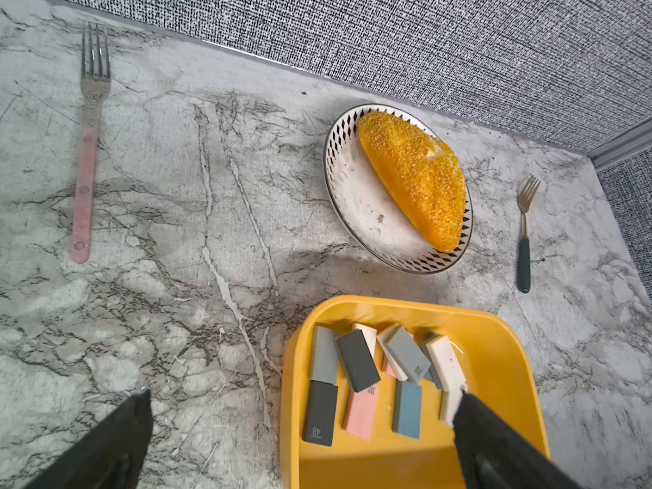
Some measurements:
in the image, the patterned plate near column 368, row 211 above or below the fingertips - above
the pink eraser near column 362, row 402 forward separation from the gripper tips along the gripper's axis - 12.0 cm
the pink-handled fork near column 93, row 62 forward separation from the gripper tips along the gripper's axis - 27.3 cm
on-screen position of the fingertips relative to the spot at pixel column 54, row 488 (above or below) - above
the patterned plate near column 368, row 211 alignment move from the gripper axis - right by 8.2 cm; down by 5.1 cm
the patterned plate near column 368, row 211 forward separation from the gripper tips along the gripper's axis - 26.5 cm
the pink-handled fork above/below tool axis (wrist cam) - up by 9.0 cm
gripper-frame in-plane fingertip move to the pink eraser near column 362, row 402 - right by 5.8 cm; down by 16.2 cm
